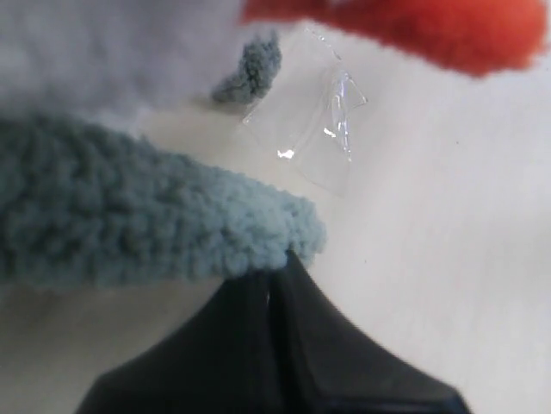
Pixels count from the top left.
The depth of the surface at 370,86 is 26.6 centimetres.
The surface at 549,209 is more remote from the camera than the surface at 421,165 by 5.0 centimetres.
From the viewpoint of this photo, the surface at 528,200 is 29.7 centimetres away.
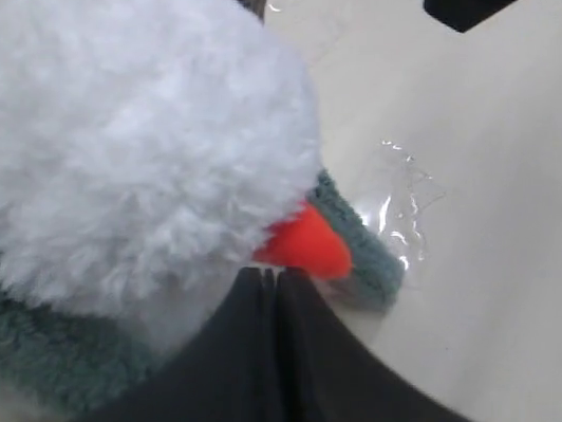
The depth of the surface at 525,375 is 27.0 centimetres.
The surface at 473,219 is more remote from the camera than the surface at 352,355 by 24.1 centimetres.
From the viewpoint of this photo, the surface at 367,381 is 7.3 centimetres away.
